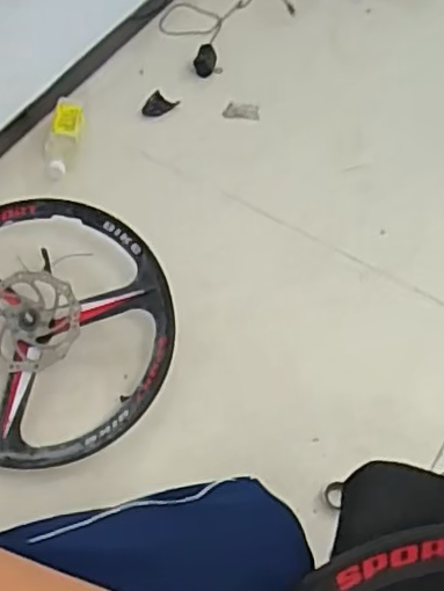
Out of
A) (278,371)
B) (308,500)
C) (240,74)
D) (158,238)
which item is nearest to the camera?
(308,500)

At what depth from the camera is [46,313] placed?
3.462 ft

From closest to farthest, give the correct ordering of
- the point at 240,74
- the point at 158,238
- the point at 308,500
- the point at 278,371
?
the point at 308,500, the point at 278,371, the point at 158,238, the point at 240,74

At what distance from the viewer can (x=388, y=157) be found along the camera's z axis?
1.37 m

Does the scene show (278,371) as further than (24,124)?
No

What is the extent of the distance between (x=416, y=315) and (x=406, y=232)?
164 mm

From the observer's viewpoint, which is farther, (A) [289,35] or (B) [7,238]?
(A) [289,35]

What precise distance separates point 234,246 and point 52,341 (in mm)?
411

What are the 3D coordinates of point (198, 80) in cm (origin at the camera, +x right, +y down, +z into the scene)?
(-4.8, -43.4, 151.5)

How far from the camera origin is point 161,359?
105.1 cm

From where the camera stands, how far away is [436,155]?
4.541 ft

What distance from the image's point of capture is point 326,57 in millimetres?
1542

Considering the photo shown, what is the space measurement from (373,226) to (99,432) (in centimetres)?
60.4

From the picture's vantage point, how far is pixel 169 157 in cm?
139.4

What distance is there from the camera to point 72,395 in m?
1.19

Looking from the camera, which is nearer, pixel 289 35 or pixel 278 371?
pixel 278 371

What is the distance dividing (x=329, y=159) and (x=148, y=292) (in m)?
0.48

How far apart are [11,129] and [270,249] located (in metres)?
0.55

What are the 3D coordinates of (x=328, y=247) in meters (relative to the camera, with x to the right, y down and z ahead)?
(0.182, -0.081, 1.263)

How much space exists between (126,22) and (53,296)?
2.467 ft

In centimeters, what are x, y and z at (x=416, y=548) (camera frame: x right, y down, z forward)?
(13.4, 17.4, 49.3)

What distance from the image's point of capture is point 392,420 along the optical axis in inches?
42.41

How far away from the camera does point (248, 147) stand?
141.6 cm
